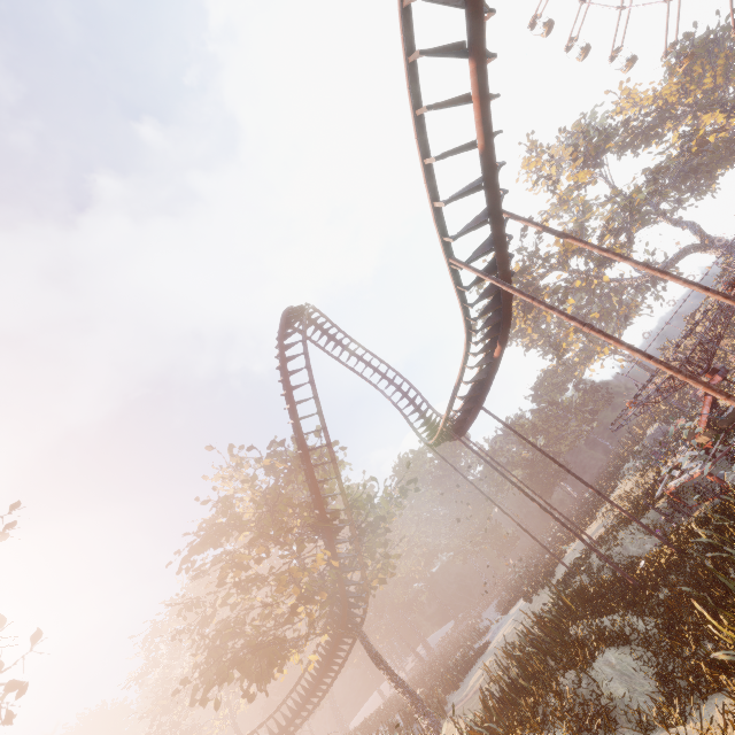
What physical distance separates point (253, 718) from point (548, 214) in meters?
90.5

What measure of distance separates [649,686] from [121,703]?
10263 cm

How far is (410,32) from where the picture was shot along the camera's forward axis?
7.67 m

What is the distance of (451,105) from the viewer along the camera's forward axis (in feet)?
25.9

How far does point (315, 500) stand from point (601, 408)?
220 ft

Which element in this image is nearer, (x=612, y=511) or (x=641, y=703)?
(x=641, y=703)

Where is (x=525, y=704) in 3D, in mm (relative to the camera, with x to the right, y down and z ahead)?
(4203, 8971, 9781)

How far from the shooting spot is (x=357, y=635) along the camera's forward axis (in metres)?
22.0

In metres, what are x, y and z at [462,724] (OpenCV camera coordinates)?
(4.51, 16.97, 17.48)

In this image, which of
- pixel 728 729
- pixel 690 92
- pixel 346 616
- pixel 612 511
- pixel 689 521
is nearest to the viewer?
pixel 728 729

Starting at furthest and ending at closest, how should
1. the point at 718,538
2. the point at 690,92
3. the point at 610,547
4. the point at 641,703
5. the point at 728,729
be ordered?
the point at 690,92 > the point at 610,547 > the point at 718,538 > the point at 641,703 > the point at 728,729

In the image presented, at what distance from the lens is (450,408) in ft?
54.8

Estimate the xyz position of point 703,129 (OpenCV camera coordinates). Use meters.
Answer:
(35.73, -25.35, 39.09)

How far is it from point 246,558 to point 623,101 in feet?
279

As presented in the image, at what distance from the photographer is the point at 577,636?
11.7m

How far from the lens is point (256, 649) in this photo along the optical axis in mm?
18438

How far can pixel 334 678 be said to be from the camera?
2594 cm

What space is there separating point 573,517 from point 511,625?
18880 millimetres

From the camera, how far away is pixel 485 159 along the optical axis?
27.4 ft

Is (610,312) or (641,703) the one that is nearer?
(641,703)

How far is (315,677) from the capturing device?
26375 millimetres

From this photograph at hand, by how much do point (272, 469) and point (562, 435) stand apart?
6195cm

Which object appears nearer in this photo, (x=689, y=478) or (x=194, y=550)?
(x=689, y=478)
